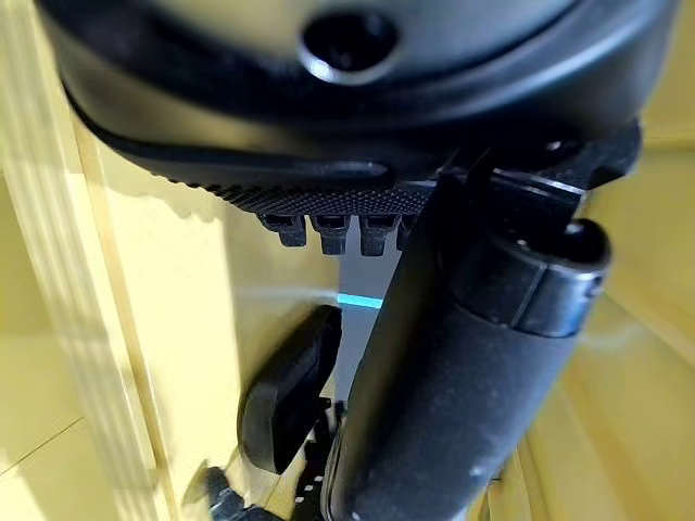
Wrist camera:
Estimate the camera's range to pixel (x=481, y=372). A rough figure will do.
It's 6 cm away.

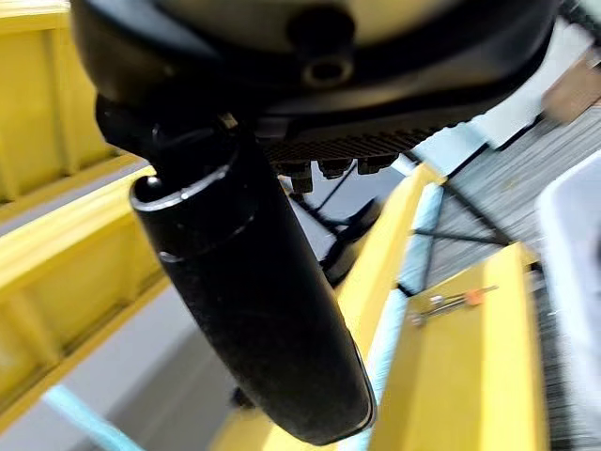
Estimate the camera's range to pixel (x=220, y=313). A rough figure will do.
It's 6 cm away.

